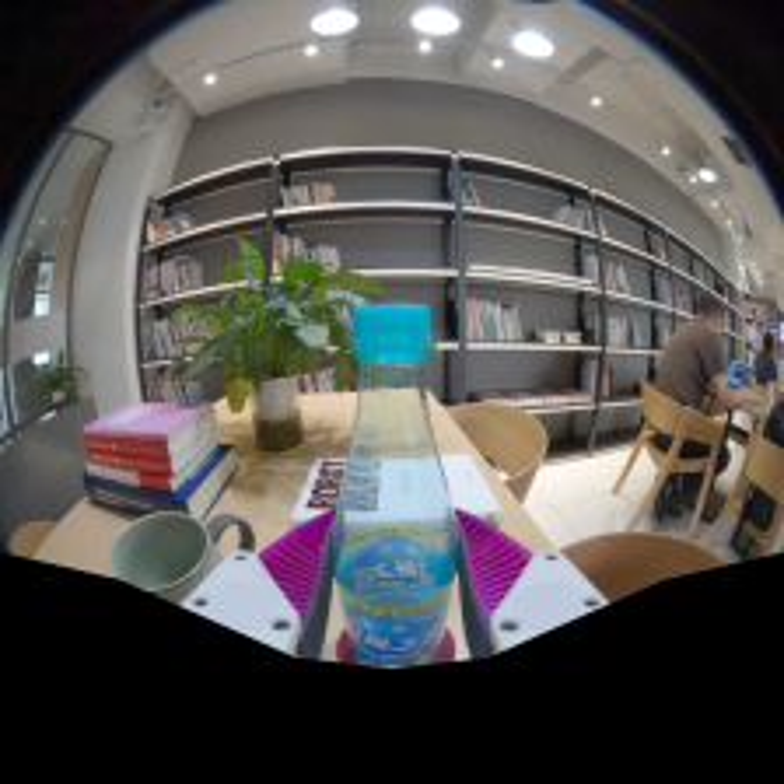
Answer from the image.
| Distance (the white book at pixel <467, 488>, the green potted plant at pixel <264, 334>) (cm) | 34.1 |
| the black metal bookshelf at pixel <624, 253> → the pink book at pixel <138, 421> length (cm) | 296.6 |
